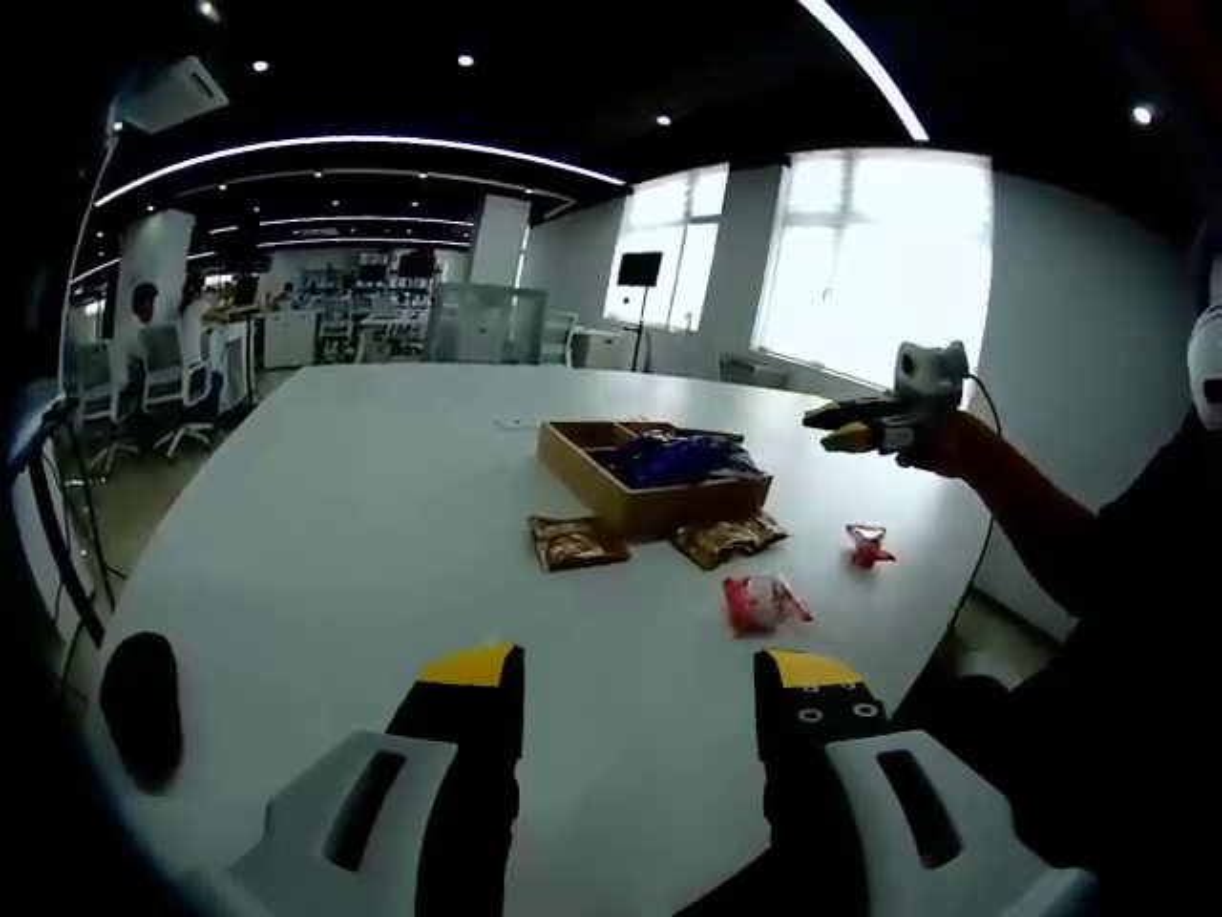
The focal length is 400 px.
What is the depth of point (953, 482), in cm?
83.0
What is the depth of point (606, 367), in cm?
352.4
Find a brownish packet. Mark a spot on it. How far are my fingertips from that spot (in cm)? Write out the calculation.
Where the fingertips would meet: at (625, 620), depth ≈ 12.4 cm
Brownish packet: at (566, 543), depth ≈ 31.0 cm
Ahead = object depth - fingertip depth = 31.0 - 12.4 = 18.6 cm
Right of the fingertips ≈ -5.0 cm
Down from the fingertips ≈ 1.1 cm
Total distance = sqrt(ahead^2 + right^2 + down^2) = sqrt(18.6^2 + (-5.0)^2 + 1.1^2) = 19.3 cm
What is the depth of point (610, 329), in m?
4.356
